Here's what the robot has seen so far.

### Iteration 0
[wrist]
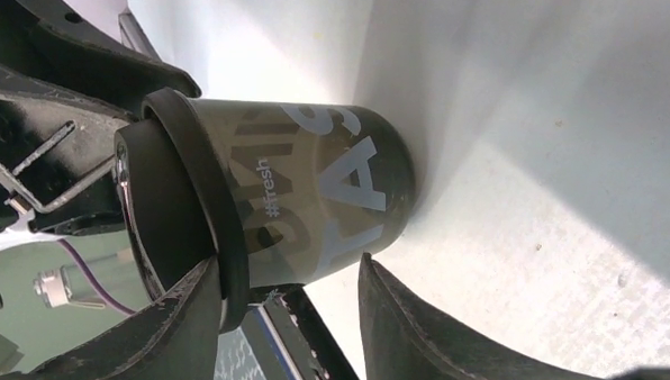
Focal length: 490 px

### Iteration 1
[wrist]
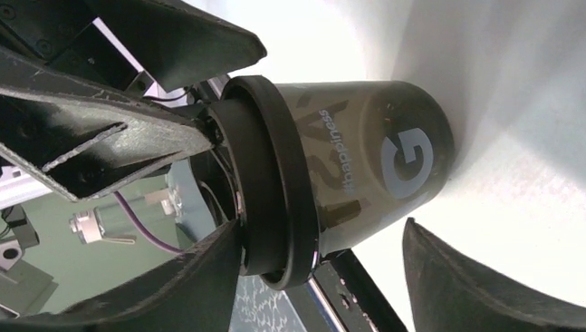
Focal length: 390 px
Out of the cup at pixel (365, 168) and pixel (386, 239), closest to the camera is the cup at pixel (365, 168).
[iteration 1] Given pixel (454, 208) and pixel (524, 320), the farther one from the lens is pixel (454, 208).
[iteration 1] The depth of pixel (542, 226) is 6.1 inches.
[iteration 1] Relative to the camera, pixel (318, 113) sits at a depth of 5.7 inches.
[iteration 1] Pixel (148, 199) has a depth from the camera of 34.2 inches.
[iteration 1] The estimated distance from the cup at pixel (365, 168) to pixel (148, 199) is 31.6 inches.
